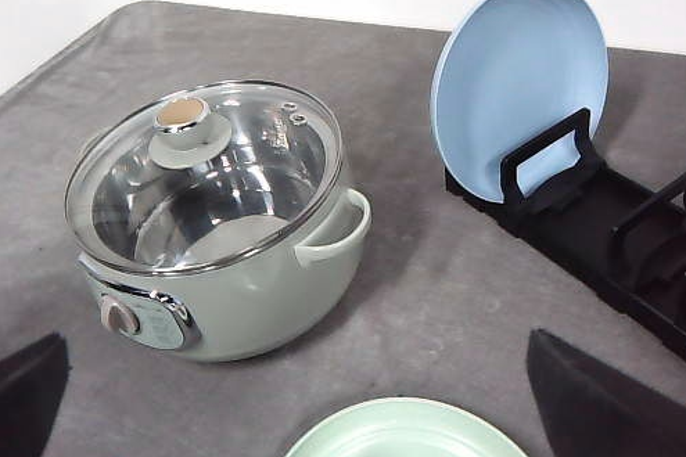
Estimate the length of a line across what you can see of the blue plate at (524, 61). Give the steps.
Actual size ~ 19.3 cm
Edge pixels: (437, 143), (597, 22)
Size in the image = sqrt((597 - 437)**2 + (143 - 22)**2) = 201 px
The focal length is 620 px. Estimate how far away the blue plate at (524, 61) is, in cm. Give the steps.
Distance from the camera = focal length * actual size / size in the image = 620 * 19.3 / 201 = 59.5 cm
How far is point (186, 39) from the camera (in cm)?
99.2
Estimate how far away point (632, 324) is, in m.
0.503
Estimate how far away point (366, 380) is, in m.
0.510
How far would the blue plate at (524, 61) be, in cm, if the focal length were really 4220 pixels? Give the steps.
Distance from the camera = focal length * actual size / size in the image = 4220 * 19.3 / 201 = 405.2 cm
